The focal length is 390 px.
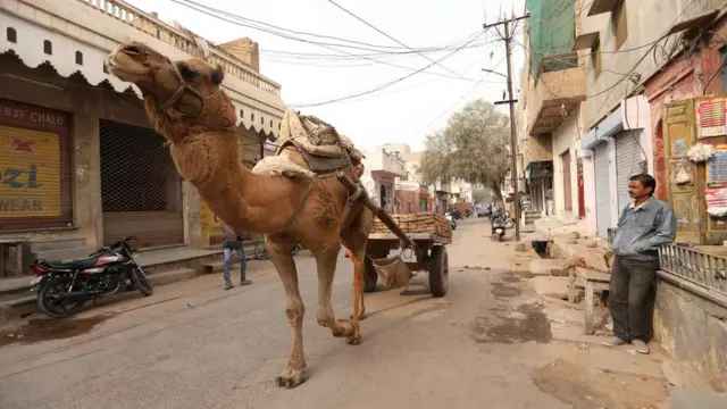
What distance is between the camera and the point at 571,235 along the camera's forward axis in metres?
10.2

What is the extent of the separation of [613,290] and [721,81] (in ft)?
10.0

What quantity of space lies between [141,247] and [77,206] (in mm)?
1986

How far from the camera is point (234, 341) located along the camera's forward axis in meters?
4.44

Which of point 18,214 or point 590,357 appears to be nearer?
point 590,357

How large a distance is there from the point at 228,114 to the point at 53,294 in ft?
18.1

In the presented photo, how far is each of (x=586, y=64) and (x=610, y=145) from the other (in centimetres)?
338

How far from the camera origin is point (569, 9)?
1102cm

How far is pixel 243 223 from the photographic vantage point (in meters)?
2.65

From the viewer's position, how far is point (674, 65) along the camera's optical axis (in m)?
5.85

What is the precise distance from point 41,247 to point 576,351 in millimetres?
8989

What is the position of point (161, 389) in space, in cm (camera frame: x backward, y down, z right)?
(-327, 153, -167)

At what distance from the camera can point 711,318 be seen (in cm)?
293

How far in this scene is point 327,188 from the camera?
11.5 ft

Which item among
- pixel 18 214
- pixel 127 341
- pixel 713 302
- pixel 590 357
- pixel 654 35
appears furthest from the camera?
pixel 18 214

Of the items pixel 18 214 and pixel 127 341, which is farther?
pixel 18 214

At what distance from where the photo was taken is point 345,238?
4.69 metres

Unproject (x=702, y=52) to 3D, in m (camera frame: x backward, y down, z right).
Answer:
(-5.08, -1.95, 4.37)

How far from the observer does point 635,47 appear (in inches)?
283

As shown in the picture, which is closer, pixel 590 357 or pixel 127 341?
pixel 590 357

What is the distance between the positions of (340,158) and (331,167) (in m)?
0.22

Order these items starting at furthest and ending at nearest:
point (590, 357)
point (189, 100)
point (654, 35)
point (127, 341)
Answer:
point (654, 35) → point (127, 341) → point (590, 357) → point (189, 100)

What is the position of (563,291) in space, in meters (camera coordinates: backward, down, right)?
(-6.21, 1.37, 3.15)
